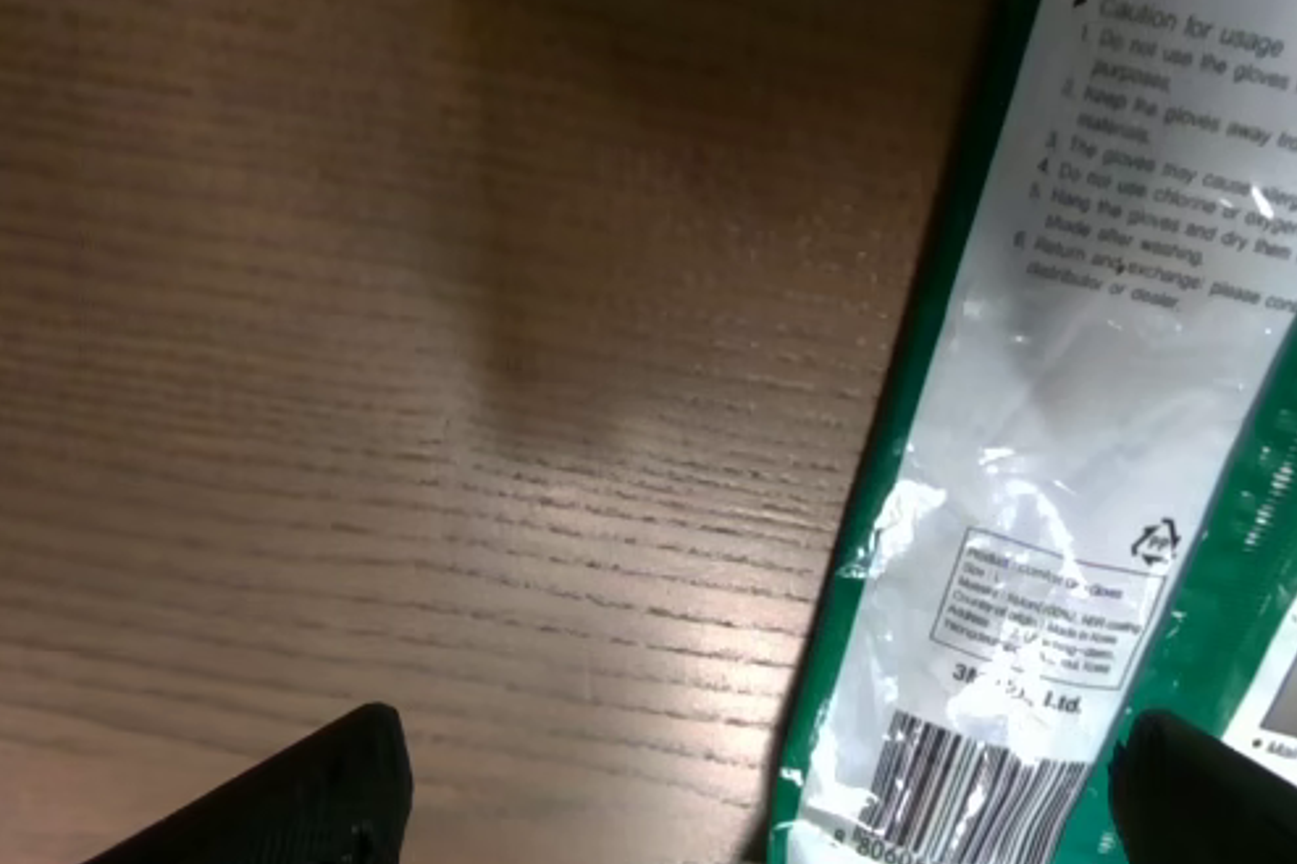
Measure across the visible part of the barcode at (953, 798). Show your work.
True size ≈ 3.4 cm
Edge pixels: (876, 777), (1058, 828)
Size in pixels = sqrt((1058 - 876)^2 + (828 - 777)^2) = 189 px
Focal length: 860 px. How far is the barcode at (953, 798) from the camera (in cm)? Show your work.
Distance from the camera = focal length * true size / size in pixels = 860 * 3.4 / 189 = 15.5 cm
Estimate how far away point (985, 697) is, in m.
0.145
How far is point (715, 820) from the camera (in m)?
0.165
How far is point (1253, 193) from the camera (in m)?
0.117
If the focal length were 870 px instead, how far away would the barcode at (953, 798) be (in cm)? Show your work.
Distance from the camera = focal length * true size / size in pixels = 870 * 3.4 / 189 = 15.7 cm
